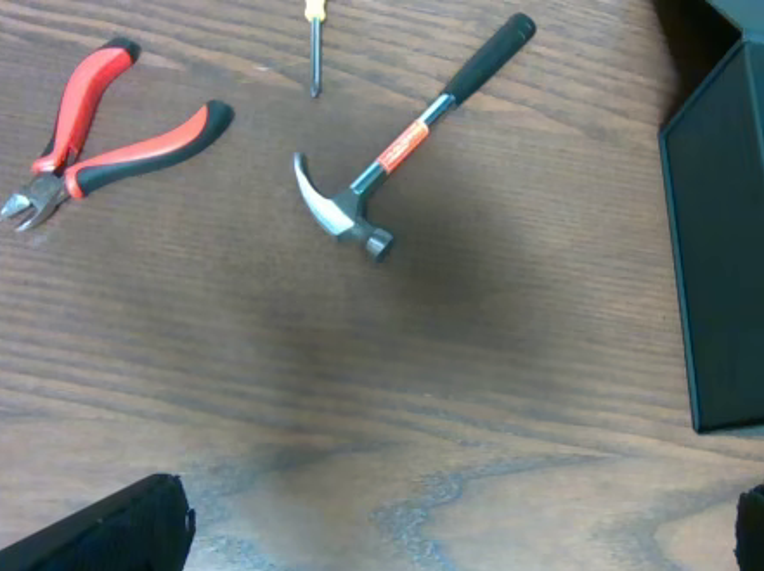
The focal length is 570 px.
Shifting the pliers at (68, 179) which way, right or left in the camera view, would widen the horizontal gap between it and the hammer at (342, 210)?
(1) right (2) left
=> (2) left
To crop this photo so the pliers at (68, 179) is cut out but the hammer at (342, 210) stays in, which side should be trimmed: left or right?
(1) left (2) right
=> (1) left
